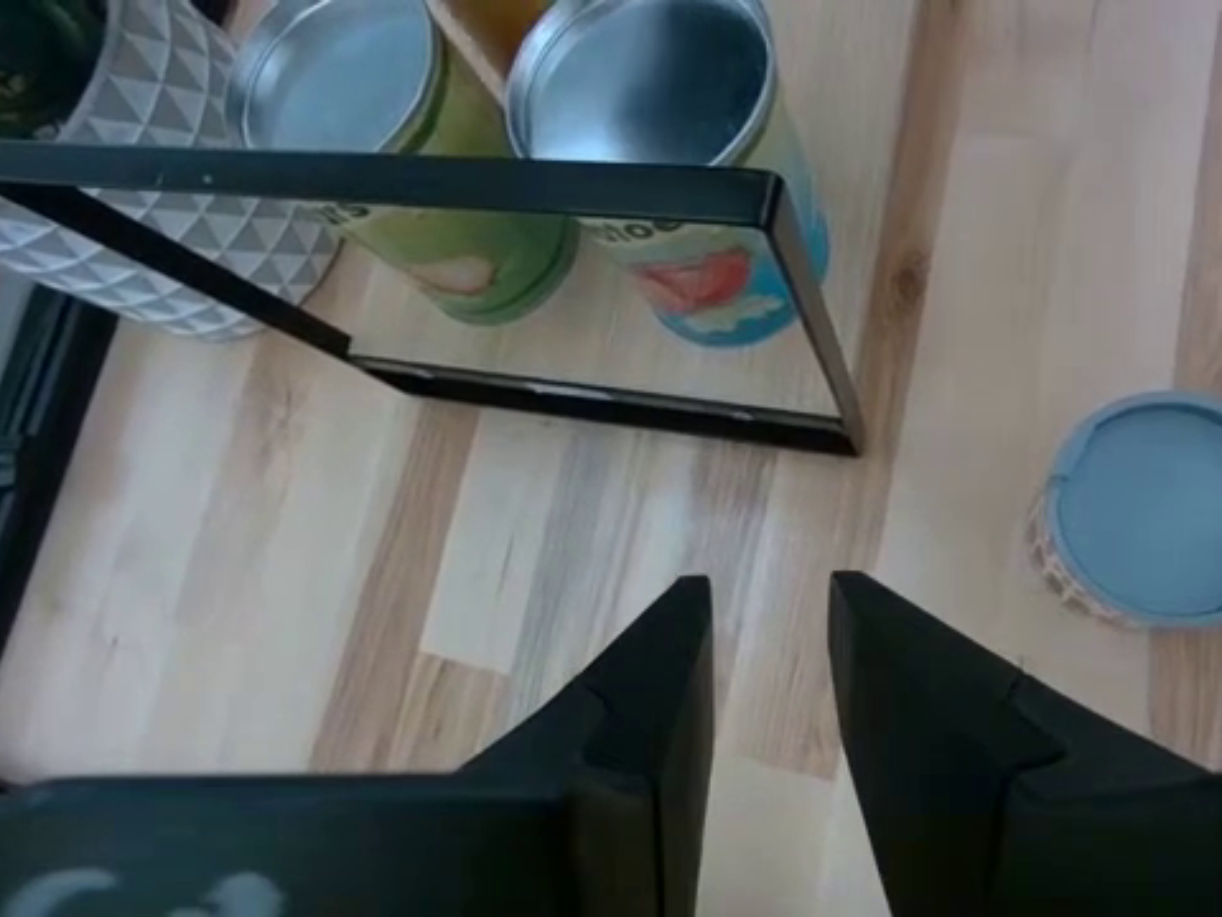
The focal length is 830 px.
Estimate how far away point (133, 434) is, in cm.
41.0
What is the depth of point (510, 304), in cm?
30.1
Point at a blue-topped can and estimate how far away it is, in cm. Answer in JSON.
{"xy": [1169, 518], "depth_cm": 23.0}
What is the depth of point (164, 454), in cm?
40.2
